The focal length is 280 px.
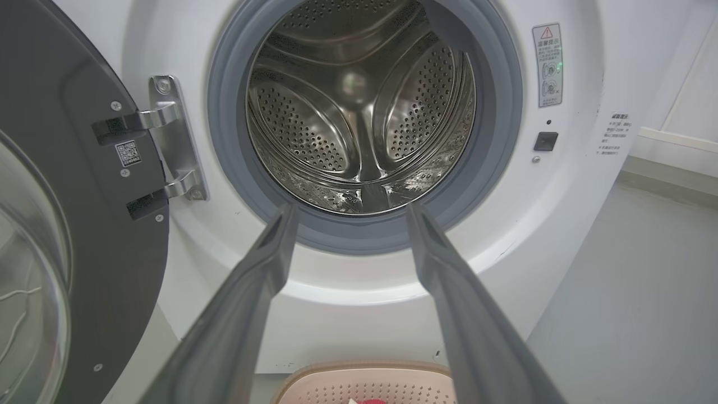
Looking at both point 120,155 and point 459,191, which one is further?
point 459,191

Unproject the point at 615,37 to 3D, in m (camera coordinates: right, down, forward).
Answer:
(0.243, -0.149, 0.249)

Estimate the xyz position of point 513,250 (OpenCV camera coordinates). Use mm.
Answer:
(213, 76, 377)

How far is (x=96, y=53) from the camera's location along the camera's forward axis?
21.4cm

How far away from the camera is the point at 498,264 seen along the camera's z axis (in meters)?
0.390

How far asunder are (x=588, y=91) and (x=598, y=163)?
0.287ft

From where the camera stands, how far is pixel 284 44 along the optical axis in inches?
23.18

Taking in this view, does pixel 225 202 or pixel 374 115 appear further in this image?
pixel 374 115

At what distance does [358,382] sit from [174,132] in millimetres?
441

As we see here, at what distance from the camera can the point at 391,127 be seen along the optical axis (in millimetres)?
702

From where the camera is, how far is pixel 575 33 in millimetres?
261

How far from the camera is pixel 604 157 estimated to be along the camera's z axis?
12.27 inches

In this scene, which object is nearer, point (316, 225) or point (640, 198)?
point (316, 225)

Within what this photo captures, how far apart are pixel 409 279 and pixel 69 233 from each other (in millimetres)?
391

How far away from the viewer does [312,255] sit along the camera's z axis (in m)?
0.402

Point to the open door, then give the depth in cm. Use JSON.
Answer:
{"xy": [67, 225], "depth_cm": 21.6}

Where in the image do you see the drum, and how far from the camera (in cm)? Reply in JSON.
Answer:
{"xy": [359, 107], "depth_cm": 67.2}

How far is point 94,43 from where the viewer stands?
0.789ft

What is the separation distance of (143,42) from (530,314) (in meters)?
0.631
